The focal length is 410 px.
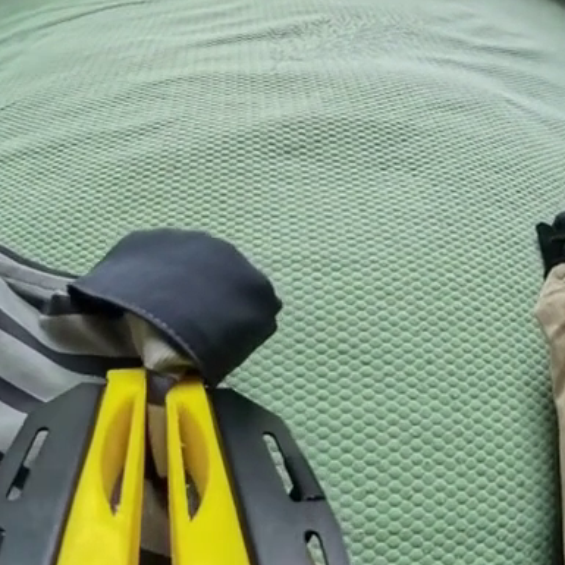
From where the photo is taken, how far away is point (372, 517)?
0.710 ft

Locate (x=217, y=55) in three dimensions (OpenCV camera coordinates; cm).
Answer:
(-6.9, -31.1, 52.4)

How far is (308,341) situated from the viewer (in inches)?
10.99

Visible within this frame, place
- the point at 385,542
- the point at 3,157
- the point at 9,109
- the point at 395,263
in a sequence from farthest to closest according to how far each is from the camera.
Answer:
the point at 9,109
the point at 3,157
the point at 395,263
the point at 385,542

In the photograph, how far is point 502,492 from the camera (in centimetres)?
22.8

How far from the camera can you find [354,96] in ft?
1.511

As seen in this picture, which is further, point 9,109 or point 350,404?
point 9,109

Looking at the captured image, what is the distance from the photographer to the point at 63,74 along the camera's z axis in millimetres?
504

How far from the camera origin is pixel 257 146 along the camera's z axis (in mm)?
395

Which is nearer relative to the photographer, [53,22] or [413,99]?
[413,99]

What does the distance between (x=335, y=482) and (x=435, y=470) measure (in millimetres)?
65

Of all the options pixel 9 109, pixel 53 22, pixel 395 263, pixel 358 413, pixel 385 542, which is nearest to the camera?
pixel 385 542

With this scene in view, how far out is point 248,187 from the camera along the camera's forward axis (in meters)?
0.363

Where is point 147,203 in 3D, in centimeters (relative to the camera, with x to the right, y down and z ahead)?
(-11.4, -7.2, 34.7)

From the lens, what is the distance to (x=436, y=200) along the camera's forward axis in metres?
0.368

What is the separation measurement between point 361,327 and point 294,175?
0.159m

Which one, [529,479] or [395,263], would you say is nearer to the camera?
[529,479]

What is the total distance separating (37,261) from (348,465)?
28.6 centimetres

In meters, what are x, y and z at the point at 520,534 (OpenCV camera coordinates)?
(0.164, 0.144, 0.213)

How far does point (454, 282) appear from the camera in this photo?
31.5 centimetres

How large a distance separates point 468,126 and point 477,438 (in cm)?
34.4

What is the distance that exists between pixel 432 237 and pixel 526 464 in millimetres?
185

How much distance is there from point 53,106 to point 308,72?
0.313 metres
